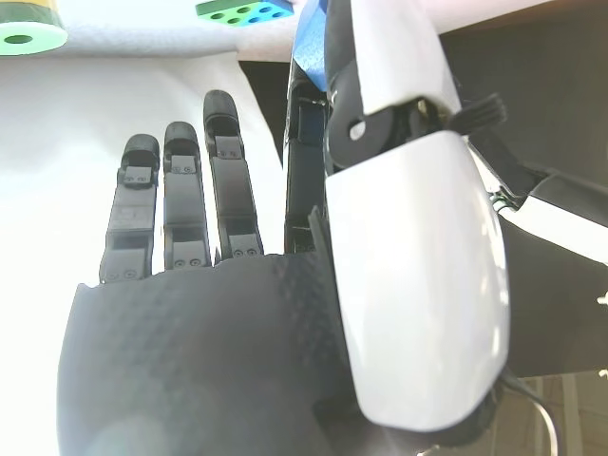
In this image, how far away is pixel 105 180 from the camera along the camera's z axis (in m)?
0.337

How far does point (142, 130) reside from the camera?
0.355 metres

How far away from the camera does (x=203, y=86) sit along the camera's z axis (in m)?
0.397

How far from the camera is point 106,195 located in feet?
1.111
